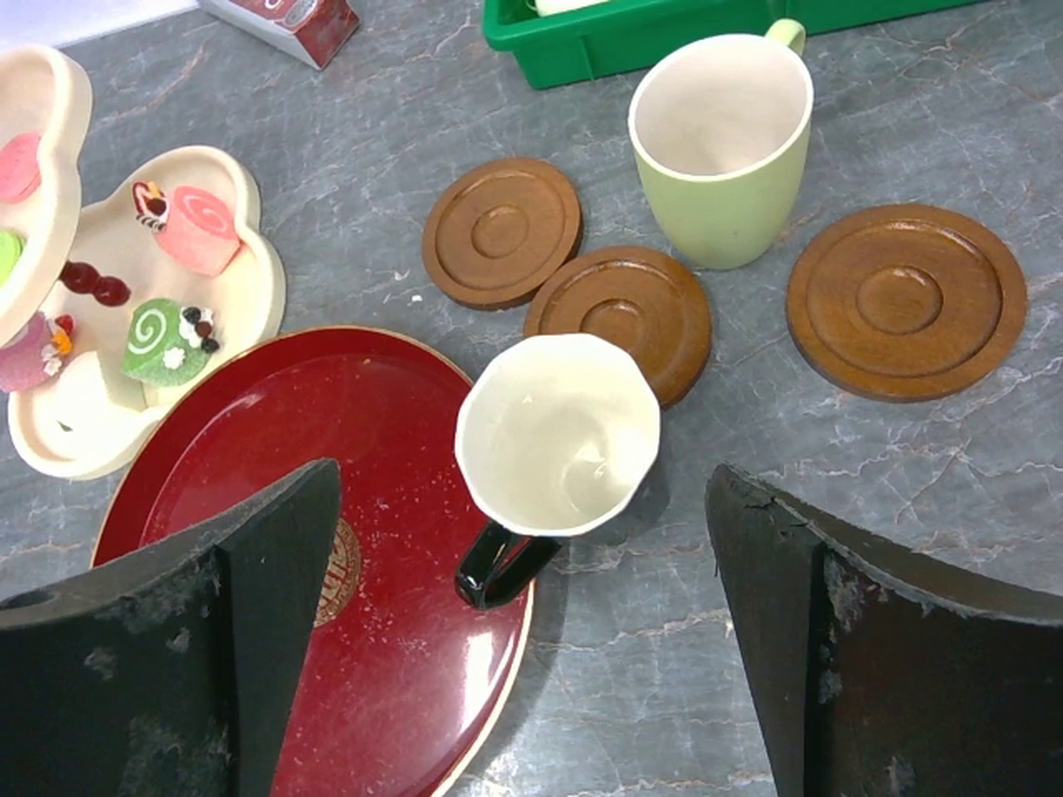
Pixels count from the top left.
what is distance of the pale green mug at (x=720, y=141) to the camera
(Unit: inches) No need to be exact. About 14in
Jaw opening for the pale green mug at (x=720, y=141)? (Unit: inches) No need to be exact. About 3in
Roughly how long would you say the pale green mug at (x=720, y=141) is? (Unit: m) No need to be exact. About 0.11m
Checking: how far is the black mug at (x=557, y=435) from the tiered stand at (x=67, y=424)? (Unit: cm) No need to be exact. About 40cm
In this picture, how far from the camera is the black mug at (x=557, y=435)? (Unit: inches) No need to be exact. About 11in
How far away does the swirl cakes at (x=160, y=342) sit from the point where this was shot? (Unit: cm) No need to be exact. About 45cm
